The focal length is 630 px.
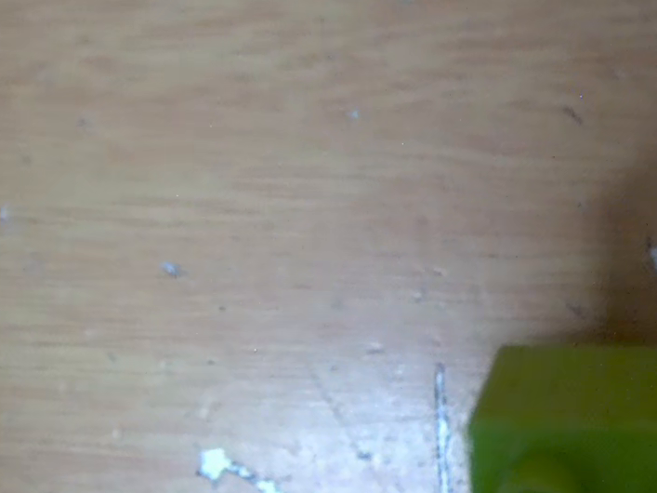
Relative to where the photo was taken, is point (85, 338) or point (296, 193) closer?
point (296, 193)

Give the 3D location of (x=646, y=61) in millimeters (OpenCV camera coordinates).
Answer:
(42, -24, 78)

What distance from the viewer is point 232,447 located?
12.0cm

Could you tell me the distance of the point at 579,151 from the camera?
84 millimetres

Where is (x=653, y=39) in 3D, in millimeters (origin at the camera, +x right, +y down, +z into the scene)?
(42, -26, 77)

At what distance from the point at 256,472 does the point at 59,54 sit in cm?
6.7

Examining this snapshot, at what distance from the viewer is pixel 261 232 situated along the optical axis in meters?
0.107

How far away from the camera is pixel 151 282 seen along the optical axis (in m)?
0.117

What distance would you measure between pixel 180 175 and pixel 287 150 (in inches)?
0.69

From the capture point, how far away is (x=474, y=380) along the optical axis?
0.098 metres

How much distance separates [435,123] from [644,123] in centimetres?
3.0

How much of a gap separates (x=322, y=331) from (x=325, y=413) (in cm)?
1.4

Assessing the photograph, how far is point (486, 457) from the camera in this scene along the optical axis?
0.060 m

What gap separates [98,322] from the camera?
12.3cm

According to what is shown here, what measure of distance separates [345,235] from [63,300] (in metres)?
0.050

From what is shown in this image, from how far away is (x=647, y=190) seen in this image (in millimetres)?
81

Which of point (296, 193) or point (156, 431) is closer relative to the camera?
point (296, 193)

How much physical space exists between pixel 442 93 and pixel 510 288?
0.092 feet

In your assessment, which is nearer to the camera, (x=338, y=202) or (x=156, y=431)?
(x=338, y=202)

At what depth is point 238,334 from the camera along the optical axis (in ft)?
0.371

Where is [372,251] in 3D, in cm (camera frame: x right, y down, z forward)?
(0.7, 0.1, 10.0)
